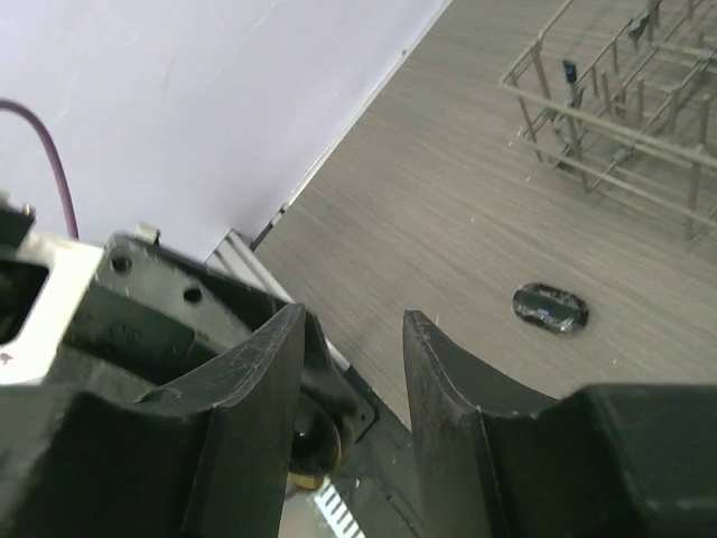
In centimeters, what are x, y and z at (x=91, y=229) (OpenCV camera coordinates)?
(-36.4, -5.3, 58.8)

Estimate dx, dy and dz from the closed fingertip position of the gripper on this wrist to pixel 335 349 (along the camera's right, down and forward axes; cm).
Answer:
(-2.7, 7.8, 37.3)

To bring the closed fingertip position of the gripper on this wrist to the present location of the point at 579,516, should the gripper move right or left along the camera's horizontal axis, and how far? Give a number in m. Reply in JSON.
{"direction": "right", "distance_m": 0.021}

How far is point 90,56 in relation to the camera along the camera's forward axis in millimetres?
487

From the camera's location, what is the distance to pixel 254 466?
0.264 feet

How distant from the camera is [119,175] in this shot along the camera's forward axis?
57.2 cm

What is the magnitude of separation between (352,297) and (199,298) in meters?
0.360

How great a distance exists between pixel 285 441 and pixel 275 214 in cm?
65.8

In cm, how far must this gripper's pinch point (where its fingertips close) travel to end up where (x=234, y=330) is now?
5.6

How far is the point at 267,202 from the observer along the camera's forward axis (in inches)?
28.67

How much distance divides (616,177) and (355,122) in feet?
1.215

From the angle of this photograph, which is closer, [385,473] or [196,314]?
[196,314]

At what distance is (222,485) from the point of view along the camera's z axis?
0.064 meters

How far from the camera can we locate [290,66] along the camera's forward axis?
2.060 feet

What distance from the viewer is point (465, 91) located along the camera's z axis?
1.854 feet

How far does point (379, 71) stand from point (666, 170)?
1.532ft

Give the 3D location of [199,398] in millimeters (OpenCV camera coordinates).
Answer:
(-27, 22, 73)

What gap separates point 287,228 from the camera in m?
0.649

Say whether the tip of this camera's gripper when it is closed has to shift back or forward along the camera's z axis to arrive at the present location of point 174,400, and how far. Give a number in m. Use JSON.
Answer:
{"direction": "back", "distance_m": 0.079}

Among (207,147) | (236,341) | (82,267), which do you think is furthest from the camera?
(207,147)

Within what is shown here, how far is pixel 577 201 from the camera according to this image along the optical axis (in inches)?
17.17

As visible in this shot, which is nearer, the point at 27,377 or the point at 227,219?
the point at 27,377

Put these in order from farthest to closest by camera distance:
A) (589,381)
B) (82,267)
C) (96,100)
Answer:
(96,100) → (589,381) → (82,267)

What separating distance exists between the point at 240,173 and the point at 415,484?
495 mm

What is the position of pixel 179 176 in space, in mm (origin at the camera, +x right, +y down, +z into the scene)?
(-256, -130, 619)

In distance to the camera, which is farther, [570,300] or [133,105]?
[133,105]

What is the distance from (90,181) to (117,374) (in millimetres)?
475
